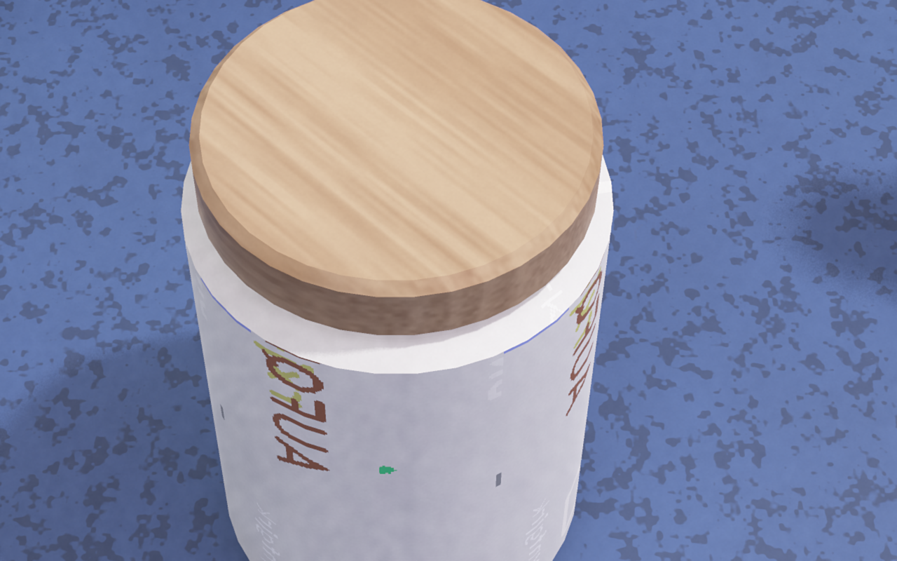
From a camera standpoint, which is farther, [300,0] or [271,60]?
[300,0]

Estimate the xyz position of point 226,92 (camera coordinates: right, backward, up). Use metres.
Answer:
(-0.040, -0.337, 0.034)

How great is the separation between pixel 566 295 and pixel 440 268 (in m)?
0.031

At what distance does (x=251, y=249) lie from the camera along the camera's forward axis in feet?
1.041

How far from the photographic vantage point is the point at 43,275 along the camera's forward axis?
470mm

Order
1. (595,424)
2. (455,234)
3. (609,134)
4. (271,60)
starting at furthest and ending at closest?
1. (609,134)
2. (595,424)
3. (271,60)
4. (455,234)

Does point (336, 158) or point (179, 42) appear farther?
point (179, 42)

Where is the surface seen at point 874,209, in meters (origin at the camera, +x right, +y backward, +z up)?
(0.112, -0.486, 0.019)

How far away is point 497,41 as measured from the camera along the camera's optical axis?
346 millimetres

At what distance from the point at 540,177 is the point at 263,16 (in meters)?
0.220

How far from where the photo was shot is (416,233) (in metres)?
0.318

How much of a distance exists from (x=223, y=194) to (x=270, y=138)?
0.59 inches

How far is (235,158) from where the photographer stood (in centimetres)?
32.8

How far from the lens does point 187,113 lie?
50.4 centimetres

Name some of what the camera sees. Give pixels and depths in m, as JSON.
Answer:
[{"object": "jar", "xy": [398, 280], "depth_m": 0.312}]

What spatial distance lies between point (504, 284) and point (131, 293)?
174 millimetres

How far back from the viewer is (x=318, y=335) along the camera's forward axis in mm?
325

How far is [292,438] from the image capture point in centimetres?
35.0
